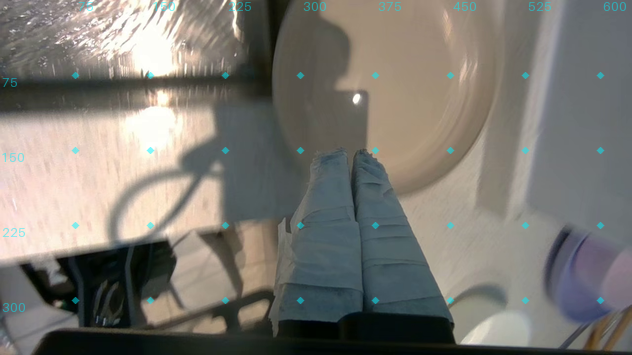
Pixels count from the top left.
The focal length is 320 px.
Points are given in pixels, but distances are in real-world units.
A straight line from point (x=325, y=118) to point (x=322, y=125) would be 7 millimeters long.
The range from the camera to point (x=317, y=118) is 258 millimeters.
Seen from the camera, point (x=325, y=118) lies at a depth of 260 millimeters.
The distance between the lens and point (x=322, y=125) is 260 millimeters.
